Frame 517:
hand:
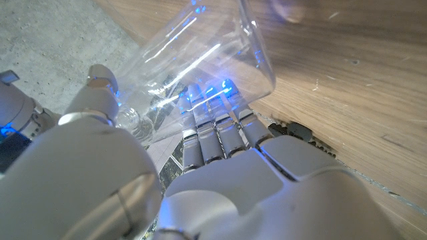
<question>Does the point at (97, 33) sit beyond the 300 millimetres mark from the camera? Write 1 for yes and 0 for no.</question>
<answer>1</answer>
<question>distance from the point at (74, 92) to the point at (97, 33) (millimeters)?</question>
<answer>Around 258 millimetres.</answer>
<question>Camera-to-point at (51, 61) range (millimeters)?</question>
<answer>Around 579 millimetres.</answer>
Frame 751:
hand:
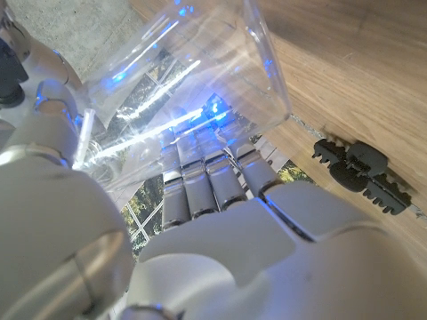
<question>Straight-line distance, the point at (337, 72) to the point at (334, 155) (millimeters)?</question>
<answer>Around 101 millimetres.</answer>
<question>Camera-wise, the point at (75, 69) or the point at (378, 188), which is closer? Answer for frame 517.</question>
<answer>The point at (378, 188).</answer>
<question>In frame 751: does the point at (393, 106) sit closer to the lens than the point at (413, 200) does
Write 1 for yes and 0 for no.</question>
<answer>1</answer>
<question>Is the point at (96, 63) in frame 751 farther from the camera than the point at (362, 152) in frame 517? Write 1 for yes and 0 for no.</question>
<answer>1</answer>
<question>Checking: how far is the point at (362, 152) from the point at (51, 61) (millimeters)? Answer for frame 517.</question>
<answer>Around 933 millimetres.</answer>
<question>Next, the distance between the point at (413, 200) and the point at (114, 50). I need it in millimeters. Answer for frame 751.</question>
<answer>Around 899 millimetres.</answer>
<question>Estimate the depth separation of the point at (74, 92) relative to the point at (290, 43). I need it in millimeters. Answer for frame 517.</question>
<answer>Around 540 millimetres.</answer>
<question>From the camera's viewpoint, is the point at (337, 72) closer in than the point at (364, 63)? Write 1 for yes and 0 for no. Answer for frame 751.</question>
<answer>0</answer>
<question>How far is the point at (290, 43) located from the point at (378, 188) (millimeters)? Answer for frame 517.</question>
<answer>Around 279 millimetres.</answer>
